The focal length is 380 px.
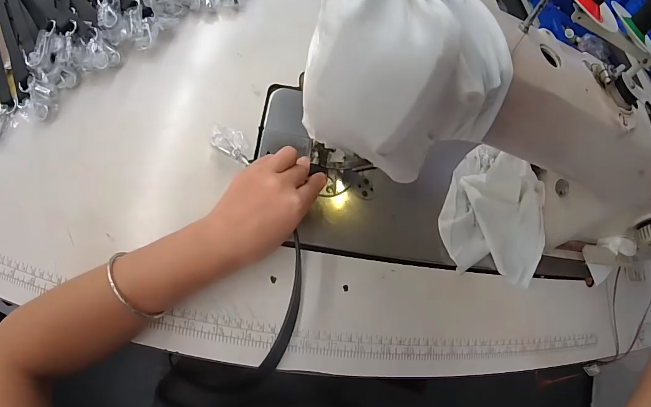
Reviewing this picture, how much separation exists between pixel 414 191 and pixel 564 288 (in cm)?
25.1

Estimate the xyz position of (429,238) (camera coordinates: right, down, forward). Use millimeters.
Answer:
(110, 39, 397)

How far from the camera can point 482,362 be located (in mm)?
357

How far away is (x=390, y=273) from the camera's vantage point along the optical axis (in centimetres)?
36.8

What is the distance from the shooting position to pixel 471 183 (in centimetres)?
42.3

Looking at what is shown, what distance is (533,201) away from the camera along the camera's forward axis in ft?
1.278

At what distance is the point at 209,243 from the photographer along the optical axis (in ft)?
0.938

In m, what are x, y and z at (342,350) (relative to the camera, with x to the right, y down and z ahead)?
(0.016, 0.133, 0.327)

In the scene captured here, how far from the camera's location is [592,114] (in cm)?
21.9

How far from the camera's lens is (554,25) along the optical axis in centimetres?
156.7

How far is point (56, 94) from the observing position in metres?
0.321

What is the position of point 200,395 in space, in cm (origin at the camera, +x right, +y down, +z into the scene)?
(-15.1, 23.9, 41.2)

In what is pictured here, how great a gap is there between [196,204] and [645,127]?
40.9 cm

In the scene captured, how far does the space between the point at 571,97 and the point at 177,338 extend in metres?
0.353

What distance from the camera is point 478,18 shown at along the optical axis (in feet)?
0.670

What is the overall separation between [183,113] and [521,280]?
0.424 meters

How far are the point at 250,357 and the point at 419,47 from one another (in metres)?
0.264
